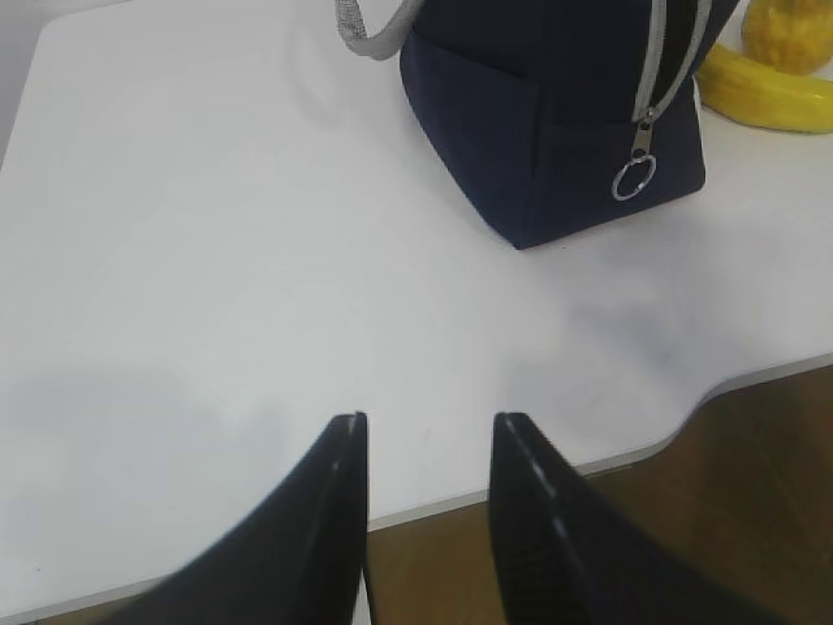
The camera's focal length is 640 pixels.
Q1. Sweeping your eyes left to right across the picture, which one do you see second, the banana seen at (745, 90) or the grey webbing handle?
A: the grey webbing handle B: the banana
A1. B: the banana

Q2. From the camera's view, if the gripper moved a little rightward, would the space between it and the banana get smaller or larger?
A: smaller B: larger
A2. A: smaller

